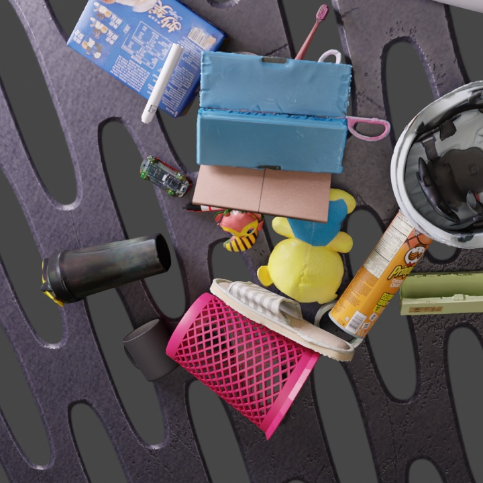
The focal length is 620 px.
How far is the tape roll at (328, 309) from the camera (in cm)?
110.6
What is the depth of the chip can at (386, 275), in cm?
103.2
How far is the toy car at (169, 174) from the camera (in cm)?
105.1
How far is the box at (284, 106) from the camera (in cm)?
94.0
